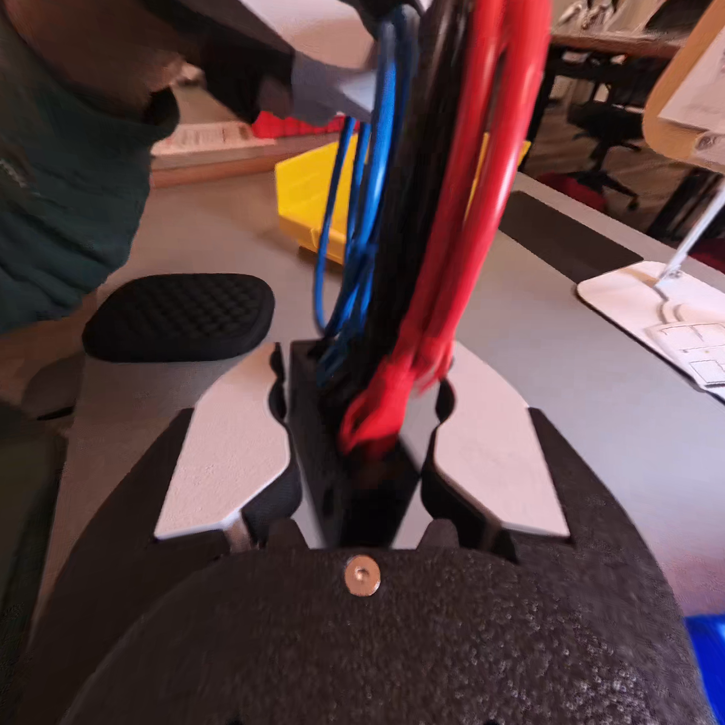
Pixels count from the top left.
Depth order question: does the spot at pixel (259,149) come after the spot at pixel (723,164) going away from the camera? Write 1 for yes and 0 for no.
1
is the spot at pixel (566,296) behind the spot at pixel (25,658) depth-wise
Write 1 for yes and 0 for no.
1
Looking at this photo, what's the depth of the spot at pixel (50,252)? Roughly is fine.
23cm
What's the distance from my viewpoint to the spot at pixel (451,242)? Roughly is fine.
6cm
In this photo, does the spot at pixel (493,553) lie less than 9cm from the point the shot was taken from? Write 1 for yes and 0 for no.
1
